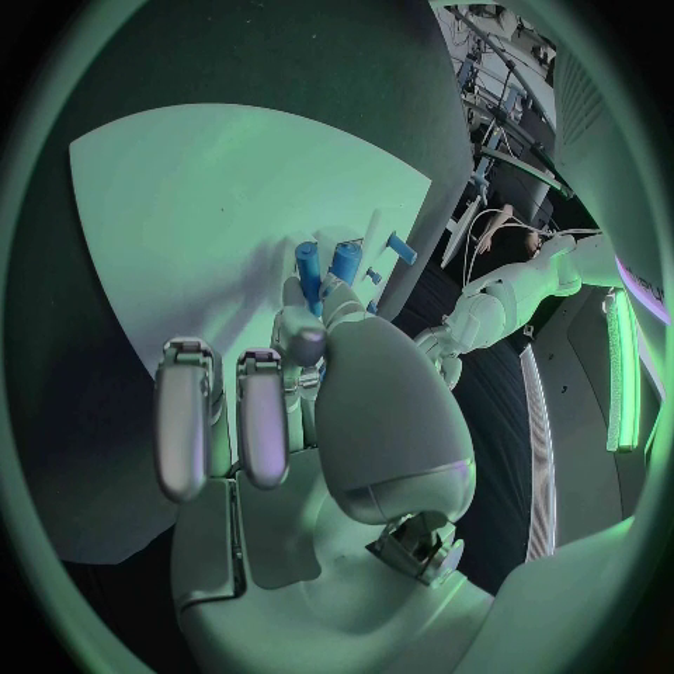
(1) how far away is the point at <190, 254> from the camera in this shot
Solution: 7.6 cm
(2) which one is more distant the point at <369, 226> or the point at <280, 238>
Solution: the point at <369, 226>
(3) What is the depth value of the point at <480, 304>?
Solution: 29.5 cm
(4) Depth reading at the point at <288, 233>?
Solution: 11.9 cm
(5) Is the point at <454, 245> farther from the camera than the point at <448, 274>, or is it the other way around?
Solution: the point at <448, 274>
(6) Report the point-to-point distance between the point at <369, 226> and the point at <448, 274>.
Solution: 251.8 cm
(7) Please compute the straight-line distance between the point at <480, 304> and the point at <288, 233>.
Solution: 36.1 cm
